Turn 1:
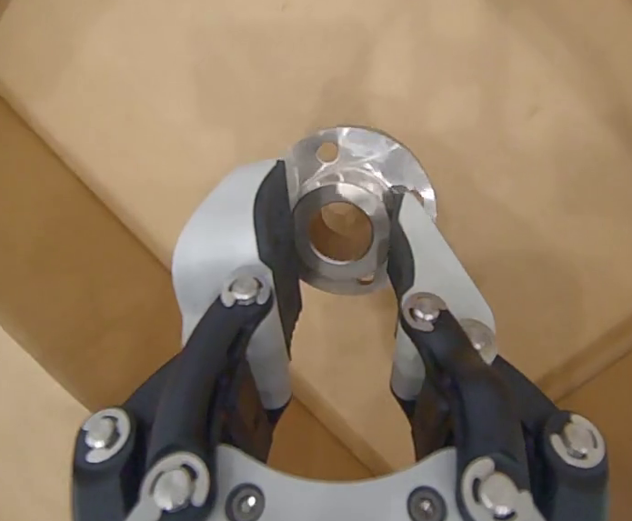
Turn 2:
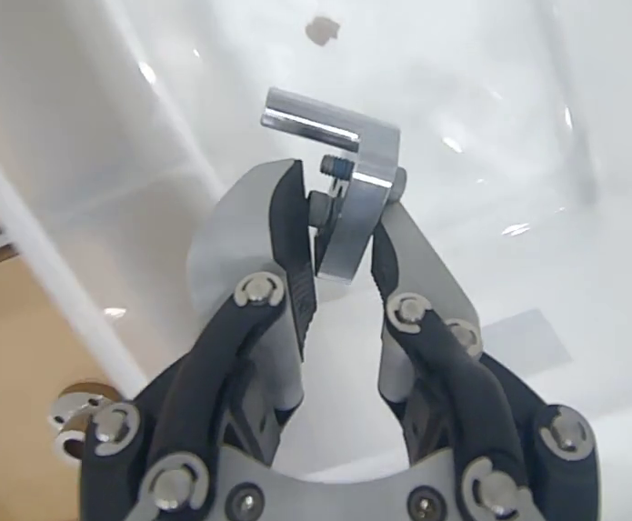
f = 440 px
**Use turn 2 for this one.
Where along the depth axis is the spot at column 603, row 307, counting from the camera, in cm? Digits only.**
22.8

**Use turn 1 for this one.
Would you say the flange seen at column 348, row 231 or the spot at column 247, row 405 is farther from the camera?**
flange seen at column 348, row 231

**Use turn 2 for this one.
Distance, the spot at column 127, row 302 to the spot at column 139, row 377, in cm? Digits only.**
2.4

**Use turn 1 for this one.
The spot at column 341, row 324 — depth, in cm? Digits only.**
18.0

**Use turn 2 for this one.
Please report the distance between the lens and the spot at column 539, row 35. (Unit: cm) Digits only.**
16.7

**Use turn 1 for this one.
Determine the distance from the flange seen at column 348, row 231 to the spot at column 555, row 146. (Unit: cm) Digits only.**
7.6

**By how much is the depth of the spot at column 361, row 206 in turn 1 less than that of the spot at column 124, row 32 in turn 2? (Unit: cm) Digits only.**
3.7

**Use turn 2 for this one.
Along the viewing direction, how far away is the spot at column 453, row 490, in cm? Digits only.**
6.8

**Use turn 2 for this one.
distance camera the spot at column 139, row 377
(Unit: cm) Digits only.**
14.0

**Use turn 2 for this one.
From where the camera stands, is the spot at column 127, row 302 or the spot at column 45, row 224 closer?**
spot at column 45, row 224

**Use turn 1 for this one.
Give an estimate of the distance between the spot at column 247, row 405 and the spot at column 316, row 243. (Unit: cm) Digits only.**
6.1

